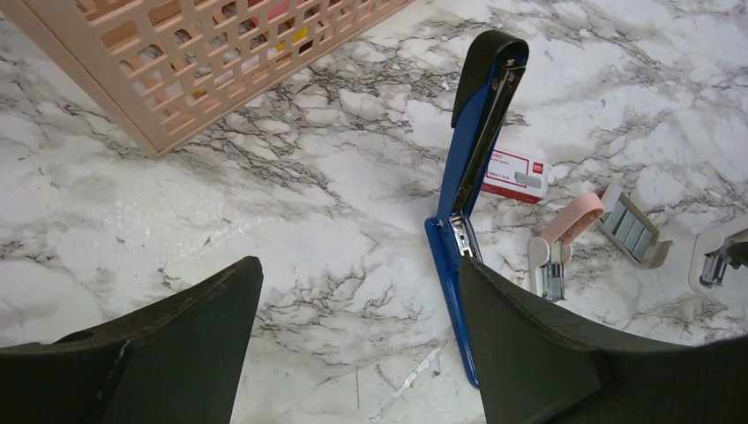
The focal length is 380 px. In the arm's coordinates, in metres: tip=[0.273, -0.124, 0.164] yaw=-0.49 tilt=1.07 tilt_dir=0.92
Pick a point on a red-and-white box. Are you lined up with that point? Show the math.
Red-and-white box: pixel (515, 180)
Going straight down, the gripper lands at: (308, 274)
Error right in the picture ≈ 0.177 m
Error up in the picture ≈ 0.082 m
Picture right, in the arm's axes = (cos(yaw), sin(yaw)) = (cos(-0.49), sin(-0.49)) = (0.882, -0.471)
Picture up, in the arm's axes = (-sin(yaw), cos(yaw)) = (0.471, 0.882)
Move = error right × picture right + error up × picture up = 0.177 × (0.882, -0.471) + 0.082 × (0.471, 0.882) = (0.195, -0.011) m
New position = tip + move = (0.273, -0.124) + (0.195, -0.011) = (0.468, -0.135) m
Length of the move = √(0.195² + (-0.011)²) = 0.195 m
Lined up (within 0.02 m)? 0.195 ≥ 0.02, so no
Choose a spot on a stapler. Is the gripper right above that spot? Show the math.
Stapler: pixel (497, 52)
Going straight down, the gripper lands at: (308, 274)
Error right in the picture ≈ 0.076 m
Error up in the picture ≈ 0.112 m
Picture right, in the arm's axes = (cos(yaw), sin(yaw)) = (cos(-0.49), sin(-0.49)) = (0.882, -0.471)
Picture up, in the arm's axes = (-sin(yaw), cos(yaw)) = (0.471, 0.882)
Move = error right × picture right + error up × picture up = 0.076 × (0.882, -0.471) + 0.112 × (0.471, 0.882) = (0.120, 0.063) m
New position = tip + move = (0.273, -0.124) + (0.120, 0.063) = (0.393, -0.061) m
Length of the move = √(0.120² + 0.063²) = 0.136 m
Lined up (within 0.02 m)? 0.136 ≥ 0.02, so no
